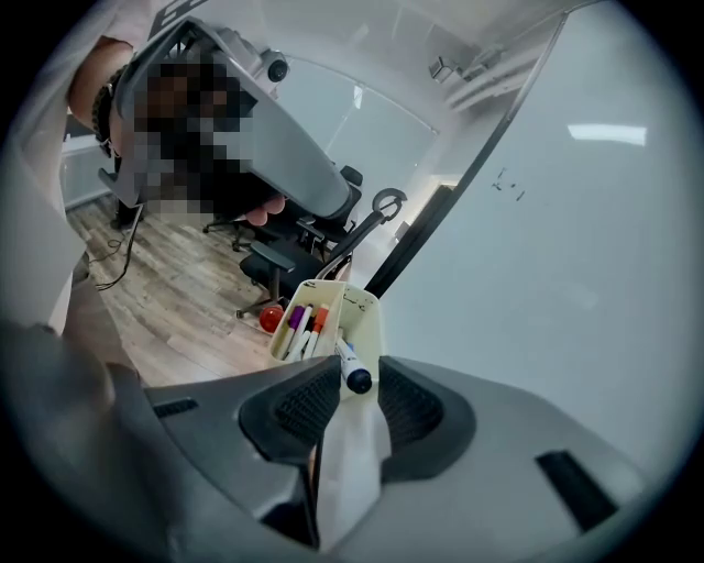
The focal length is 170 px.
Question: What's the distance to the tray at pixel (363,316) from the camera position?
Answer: 9.3 inches

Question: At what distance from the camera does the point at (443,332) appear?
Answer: 4.3 inches

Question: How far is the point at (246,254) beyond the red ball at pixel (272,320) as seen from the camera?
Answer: 53.4 inches

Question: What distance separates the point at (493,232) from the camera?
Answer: 4.0 inches

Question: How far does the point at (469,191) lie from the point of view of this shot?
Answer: 5.7 inches

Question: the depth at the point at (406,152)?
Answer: 75.0 inches

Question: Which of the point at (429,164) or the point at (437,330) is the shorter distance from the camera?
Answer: the point at (437,330)

